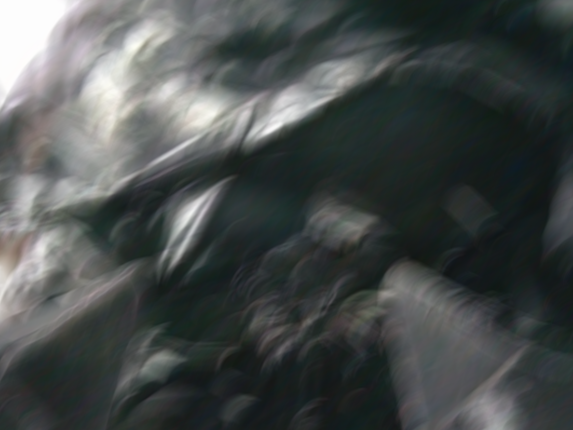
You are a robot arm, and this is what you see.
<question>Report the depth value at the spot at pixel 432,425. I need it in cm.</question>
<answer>10.8</answer>
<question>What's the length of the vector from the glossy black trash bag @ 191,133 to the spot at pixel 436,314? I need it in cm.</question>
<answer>11.5</answer>
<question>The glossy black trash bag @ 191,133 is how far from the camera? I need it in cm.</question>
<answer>16.9</answer>
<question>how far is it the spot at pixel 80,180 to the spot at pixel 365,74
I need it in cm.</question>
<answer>12.7</answer>
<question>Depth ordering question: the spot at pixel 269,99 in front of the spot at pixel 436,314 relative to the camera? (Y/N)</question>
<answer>N</answer>
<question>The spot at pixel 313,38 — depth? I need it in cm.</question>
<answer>15.7</answer>
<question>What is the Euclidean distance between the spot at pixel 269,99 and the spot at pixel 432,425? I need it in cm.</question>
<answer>12.6</answer>
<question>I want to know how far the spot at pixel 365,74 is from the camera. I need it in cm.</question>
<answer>16.6</answer>
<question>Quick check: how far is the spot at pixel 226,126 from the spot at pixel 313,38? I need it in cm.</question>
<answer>4.7</answer>
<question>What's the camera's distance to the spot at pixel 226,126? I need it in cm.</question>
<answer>16.9</answer>
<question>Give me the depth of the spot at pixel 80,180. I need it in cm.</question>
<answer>17.8</answer>
